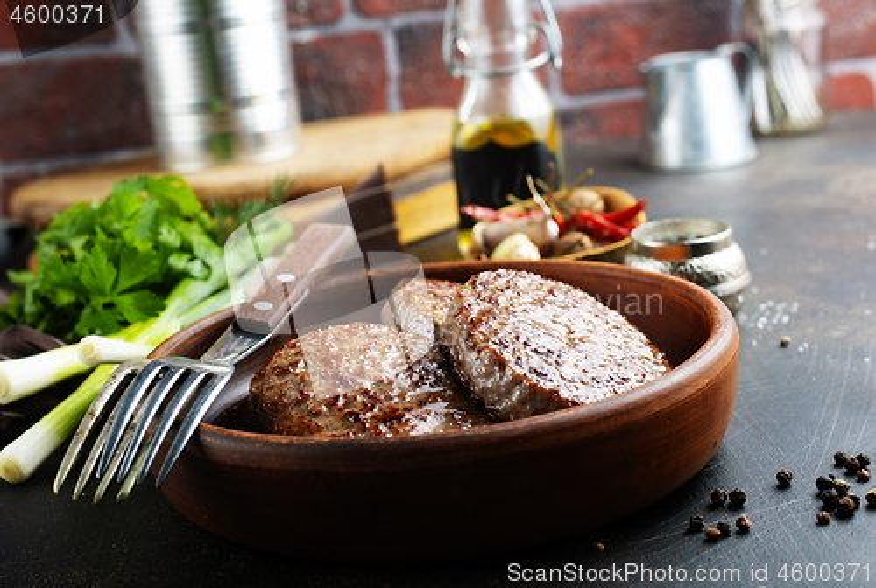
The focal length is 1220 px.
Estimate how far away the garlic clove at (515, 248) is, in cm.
53.2
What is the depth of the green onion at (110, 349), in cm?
41.7
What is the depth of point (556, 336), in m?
0.373
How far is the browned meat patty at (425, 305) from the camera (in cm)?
42.3
